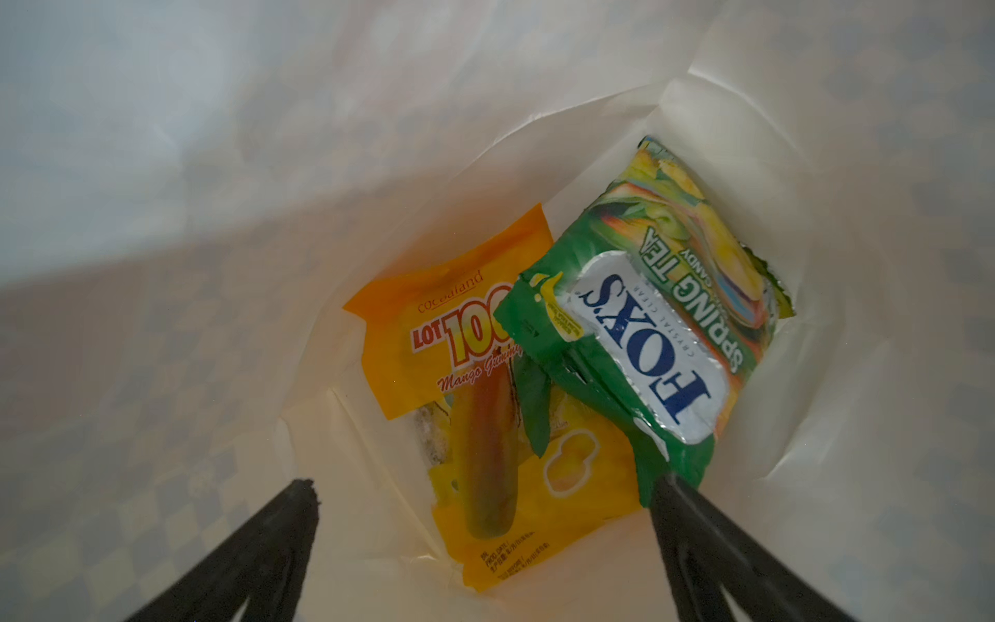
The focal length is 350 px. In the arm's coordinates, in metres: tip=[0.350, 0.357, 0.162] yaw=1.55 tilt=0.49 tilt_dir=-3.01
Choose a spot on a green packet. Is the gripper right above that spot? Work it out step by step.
Green packet: at (648, 307)
Going straight down, the gripper lands at: (500, 406)
Gap right in the picture ≈ 0.069 m
Gap up in the picture ≈ 0.048 m
Picture right, in the arm's axes = (cos(yaw), sin(yaw)) = (cos(1.55), sin(1.55)) = (0.021, 1.000)
Picture up, in the arm's axes = (-sin(yaw), cos(yaw)) = (-1.000, 0.021)
Move = gap right * picture right + gap up * picture up = 0.069 * (0.021, 1.000) + 0.048 * (-1.000, 0.021) = (-0.047, 0.070) m
Goal = tip + move = (0.350, 0.357) + (-0.047, 0.070) = (0.303, 0.427) m
Length of the move = sqrt((-0.047)^2 + 0.070^2) = 0.084 m
Lined up (within 0.02 m)? 0.084 >= 0.02, so no
